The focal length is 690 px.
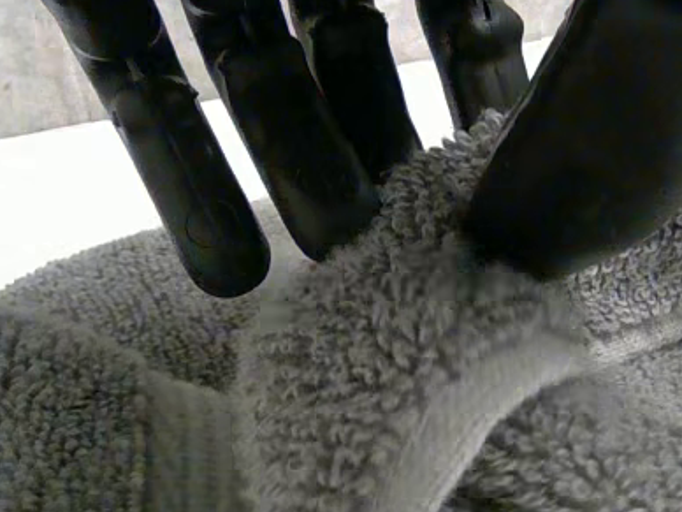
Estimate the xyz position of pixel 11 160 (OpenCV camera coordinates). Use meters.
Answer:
(-0.228, -0.066, 0.515)

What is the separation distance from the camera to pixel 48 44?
1.900 ft

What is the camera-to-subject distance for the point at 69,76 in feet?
1.944

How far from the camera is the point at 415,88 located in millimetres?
653

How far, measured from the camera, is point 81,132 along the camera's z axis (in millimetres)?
578

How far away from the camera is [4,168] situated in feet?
1.626

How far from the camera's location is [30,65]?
0.577m

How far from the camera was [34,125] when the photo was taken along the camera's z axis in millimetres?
590

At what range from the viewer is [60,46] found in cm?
58.4

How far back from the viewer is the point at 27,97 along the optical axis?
582mm
